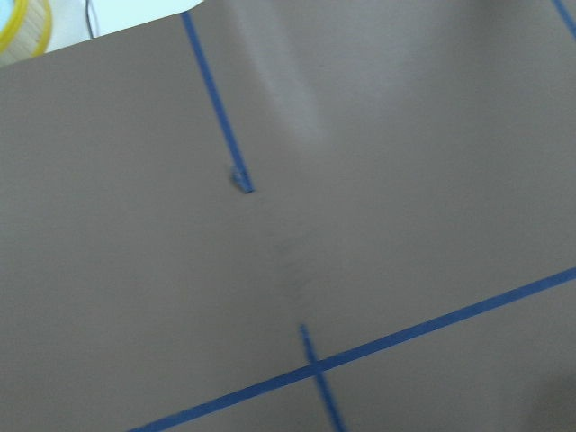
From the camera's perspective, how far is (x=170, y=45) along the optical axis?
454 mm

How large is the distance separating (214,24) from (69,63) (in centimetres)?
16.3

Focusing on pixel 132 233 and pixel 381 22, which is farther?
pixel 381 22

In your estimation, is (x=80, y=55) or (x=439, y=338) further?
(x=80, y=55)

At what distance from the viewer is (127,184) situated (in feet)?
1.381

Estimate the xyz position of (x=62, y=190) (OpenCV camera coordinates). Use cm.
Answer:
(-22.7, -2.8, 42.1)

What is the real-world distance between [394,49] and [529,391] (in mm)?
360

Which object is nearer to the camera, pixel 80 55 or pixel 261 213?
pixel 261 213

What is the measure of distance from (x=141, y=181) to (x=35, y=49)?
282 mm

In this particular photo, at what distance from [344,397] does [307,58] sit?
341mm

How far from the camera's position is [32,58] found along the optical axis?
45.5cm

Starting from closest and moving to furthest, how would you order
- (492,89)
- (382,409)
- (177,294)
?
(382,409), (177,294), (492,89)

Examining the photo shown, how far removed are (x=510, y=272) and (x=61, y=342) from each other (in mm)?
425

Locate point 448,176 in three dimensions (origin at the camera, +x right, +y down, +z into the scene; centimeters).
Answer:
(16.0, -4.1, 41.6)

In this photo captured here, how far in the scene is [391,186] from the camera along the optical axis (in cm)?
41.5

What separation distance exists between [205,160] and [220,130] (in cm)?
3.5

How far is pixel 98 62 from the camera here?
45.2cm

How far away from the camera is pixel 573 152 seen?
1.375ft

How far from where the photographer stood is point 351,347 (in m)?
0.382

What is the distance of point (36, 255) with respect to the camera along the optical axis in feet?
1.333

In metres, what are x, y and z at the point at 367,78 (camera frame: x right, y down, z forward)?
(0.084, -0.147, 0.441)

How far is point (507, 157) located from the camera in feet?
1.375

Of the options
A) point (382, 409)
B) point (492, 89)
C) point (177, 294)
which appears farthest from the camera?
point (492, 89)
